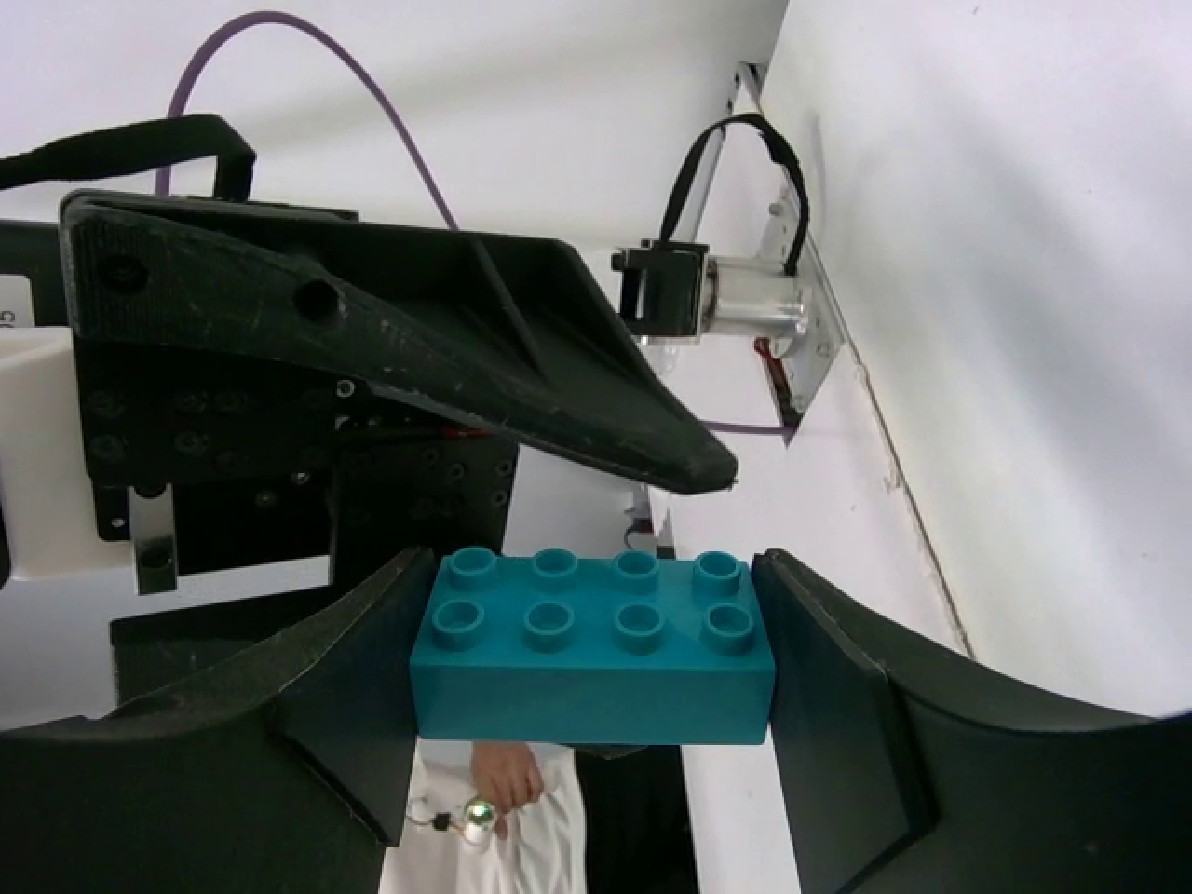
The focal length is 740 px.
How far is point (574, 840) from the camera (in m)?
1.063
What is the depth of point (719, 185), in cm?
83.9
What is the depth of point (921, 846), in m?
0.073
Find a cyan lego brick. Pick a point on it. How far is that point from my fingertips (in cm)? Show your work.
Where the fingertips would meet: at (595, 563), depth ≈ 14.9 cm
Cyan lego brick: at (552, 647), depth ≈ 12.3 cm
Forward = object depth − fingertip depth = 12.3 − 14.9 = -2.6 cm
Right of the fingertips ≈ -0.7 cm
Down from the fingertips ≈ 1.0 cm
Straight-line distance = √(forward² + right² + down²) = √((-2.6)² + (-0.7)² + 1.0²) = 2.9 cm
